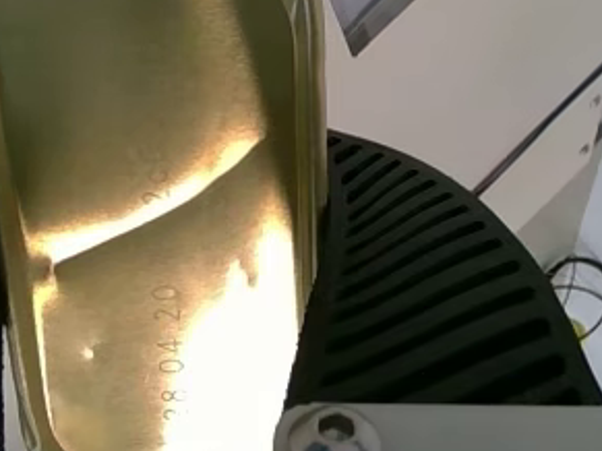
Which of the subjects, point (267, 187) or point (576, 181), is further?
point (576, 181)

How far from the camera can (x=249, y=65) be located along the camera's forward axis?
0.345 feet

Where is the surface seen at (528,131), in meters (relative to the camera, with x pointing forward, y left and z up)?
(0.723, -0.199, 0.084)

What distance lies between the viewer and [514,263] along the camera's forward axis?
10.3 centimetres

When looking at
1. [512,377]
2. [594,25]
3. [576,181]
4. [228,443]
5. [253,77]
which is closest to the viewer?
[512,377]

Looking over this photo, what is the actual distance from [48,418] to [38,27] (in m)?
0.061

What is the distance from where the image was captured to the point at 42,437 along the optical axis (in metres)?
0.126

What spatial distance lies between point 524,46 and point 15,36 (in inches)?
20.24

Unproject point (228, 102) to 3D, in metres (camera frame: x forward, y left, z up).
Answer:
(0.107, 0.010, 0.017)

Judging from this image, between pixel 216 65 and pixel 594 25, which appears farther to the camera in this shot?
pixel 594 25

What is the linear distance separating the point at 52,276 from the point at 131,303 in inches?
0.47

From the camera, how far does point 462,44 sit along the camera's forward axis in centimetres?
48.9

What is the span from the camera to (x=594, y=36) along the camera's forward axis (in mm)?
667

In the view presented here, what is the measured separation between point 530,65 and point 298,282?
20.87 inches

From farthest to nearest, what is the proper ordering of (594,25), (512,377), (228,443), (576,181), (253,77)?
(576,181) → (594,25) → (228,443) → (253,77) → (512,377)

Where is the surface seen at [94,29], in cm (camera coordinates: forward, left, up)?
(10.1, 2.7, 2.5)

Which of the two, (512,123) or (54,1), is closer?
(54,1)

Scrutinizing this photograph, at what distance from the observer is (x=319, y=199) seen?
0.376 feet

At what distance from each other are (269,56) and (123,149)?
0.078 ft

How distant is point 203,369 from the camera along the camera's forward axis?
0.409ft

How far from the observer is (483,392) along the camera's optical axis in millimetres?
85

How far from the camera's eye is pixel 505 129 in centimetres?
67.2
